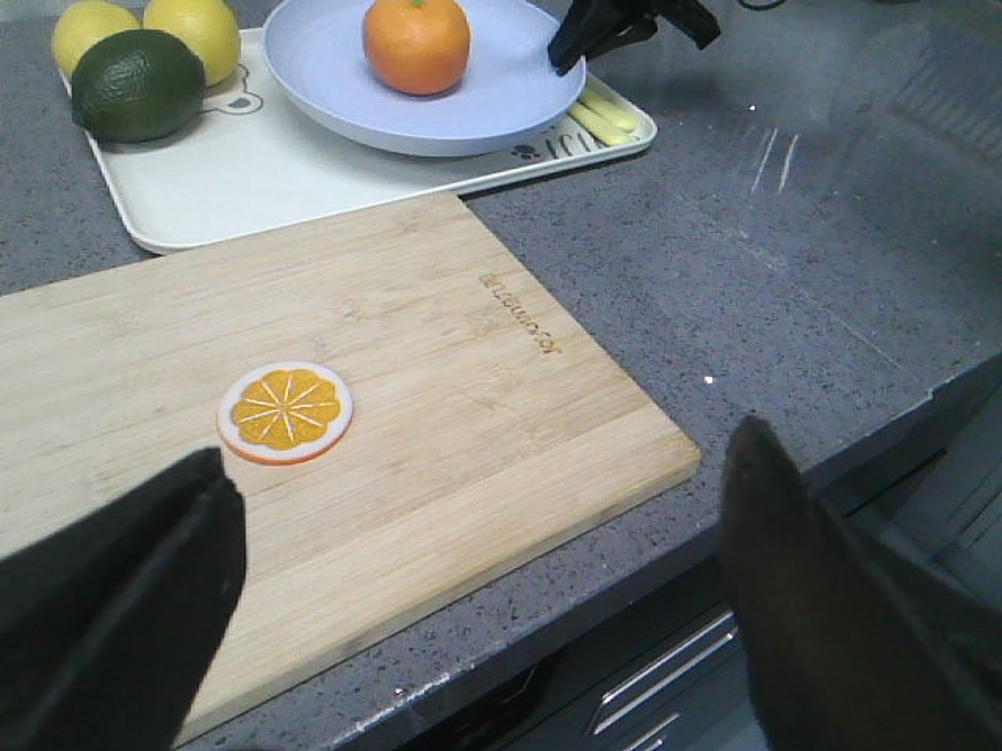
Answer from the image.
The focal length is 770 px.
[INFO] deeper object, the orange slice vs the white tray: white tray
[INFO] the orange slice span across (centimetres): 5.6
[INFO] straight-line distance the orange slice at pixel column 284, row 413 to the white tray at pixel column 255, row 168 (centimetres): 22.7
